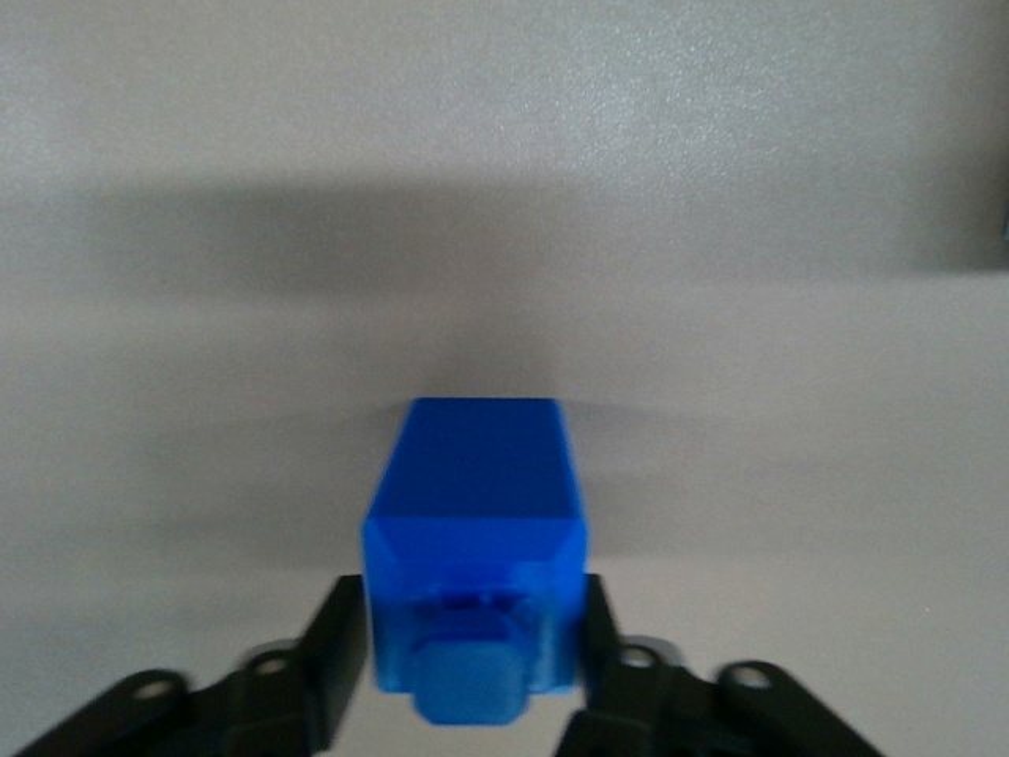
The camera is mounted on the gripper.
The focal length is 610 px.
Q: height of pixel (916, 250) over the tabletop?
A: It's 0 millimeters up.
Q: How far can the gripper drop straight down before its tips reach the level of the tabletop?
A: The tips are 42 millimeters up.
